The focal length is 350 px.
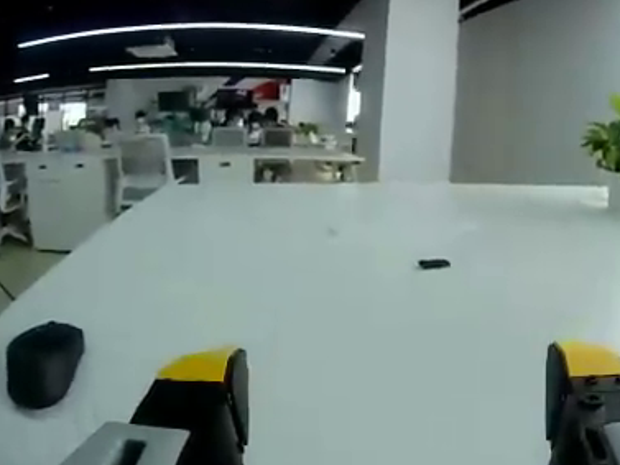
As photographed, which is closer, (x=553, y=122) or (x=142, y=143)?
(x=142, y=143)

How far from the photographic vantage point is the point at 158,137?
2.288m

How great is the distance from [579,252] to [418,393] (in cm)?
47.1

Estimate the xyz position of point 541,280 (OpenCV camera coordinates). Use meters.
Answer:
(0.300, 0.072, 0.385)

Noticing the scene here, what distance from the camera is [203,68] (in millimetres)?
5438

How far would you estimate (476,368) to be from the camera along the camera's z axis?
0.789ft

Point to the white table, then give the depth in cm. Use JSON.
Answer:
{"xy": [339, 336], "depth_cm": 30.4}

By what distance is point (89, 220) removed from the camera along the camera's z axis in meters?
2.047

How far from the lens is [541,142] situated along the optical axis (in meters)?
2.756

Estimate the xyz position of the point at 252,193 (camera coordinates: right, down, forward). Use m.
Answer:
(-0.163, -0.107, 0.969)

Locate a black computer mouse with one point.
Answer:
(43, 362)

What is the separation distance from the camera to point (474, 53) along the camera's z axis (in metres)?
3.710

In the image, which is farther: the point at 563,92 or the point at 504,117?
the point at 504,117

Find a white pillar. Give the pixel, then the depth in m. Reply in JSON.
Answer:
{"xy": [408, 73], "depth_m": 3.486}

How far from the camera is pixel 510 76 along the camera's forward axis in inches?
121.61

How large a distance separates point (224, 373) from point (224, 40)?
6.284 meters

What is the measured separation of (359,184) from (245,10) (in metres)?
4.580

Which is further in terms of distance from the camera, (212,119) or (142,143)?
(212,119)

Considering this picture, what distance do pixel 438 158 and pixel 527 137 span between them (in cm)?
112.3

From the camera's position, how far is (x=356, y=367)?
0.852 ft
